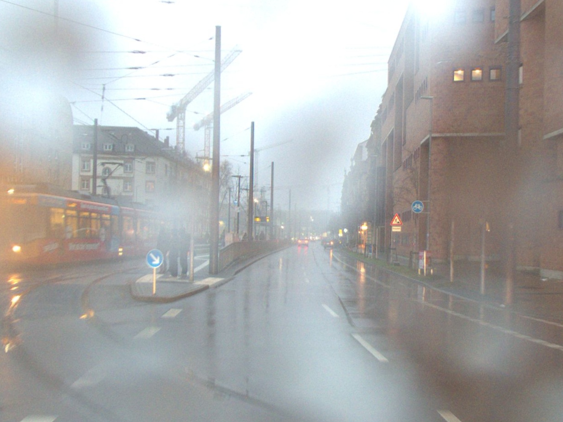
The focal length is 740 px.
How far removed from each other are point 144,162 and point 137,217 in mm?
1259

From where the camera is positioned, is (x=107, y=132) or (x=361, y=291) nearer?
(x=107, y=132)

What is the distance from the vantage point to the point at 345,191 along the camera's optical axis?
162 ft

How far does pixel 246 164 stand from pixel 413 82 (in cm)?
5261

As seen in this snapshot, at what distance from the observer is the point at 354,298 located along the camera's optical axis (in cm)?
4912

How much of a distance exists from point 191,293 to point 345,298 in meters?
32.4

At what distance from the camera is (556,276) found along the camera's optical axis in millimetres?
34108

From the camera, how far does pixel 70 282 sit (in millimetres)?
17068

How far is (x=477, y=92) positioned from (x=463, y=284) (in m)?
23.0

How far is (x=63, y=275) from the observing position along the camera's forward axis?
56.3ft

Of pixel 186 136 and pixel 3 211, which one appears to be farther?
pixel 3 211

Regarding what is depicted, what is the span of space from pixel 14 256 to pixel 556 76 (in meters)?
25.4

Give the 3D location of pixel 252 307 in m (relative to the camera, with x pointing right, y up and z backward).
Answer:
(-0.69, -2.21, -17.72)

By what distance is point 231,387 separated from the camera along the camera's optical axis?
17393 millimetres

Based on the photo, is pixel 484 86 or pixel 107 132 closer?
pixel 107 132

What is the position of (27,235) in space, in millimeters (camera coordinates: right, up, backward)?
(-10082, -946, -29489)

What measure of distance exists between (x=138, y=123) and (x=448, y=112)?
120ft

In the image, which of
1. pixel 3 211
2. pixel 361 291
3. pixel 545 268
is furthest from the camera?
pixel 361 291

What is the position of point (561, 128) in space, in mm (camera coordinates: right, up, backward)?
(12992, 3639, -34048)

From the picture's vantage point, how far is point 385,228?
1937 inches

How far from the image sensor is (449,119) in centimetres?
5051

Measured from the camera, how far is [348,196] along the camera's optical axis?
49524mm

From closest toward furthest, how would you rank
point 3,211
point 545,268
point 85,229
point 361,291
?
point 85,229 < point 3,211 < point 545,268 < point 361,291
